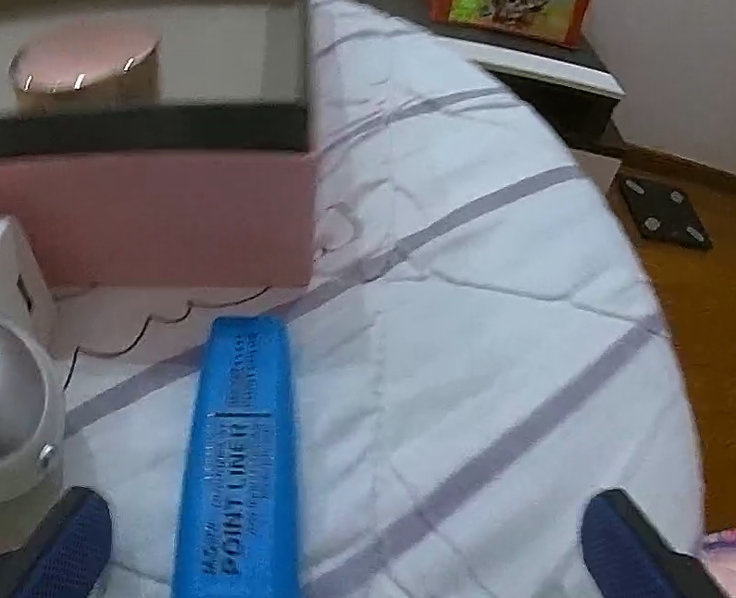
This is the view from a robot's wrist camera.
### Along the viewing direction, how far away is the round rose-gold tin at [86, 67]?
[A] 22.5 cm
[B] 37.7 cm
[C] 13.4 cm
C

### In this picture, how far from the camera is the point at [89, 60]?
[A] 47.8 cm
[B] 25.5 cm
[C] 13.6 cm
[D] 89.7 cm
C

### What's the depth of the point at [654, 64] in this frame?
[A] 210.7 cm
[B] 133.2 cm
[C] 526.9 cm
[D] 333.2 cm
B

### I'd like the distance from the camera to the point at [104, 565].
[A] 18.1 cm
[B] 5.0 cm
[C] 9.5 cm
C

